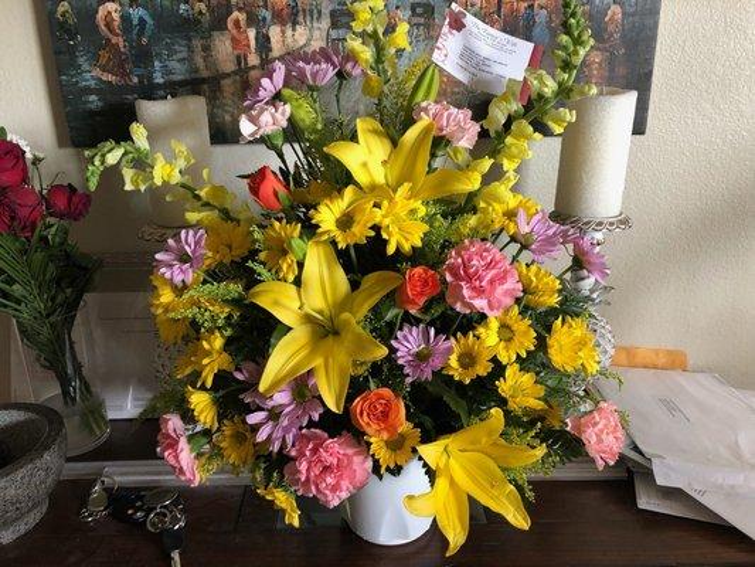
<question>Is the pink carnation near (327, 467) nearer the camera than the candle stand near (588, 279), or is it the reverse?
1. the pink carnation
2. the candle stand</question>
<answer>1</answer>
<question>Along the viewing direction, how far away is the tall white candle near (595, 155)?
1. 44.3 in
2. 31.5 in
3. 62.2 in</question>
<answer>1</answer>
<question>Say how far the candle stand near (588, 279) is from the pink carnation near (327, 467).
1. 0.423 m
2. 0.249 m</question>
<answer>1</answer>
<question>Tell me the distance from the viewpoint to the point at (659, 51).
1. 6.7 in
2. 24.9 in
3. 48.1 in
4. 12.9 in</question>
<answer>3</answer>
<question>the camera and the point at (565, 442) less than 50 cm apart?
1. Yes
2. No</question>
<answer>2</answer>
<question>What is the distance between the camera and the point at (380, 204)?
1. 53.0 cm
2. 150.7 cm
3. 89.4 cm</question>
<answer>3</answer>
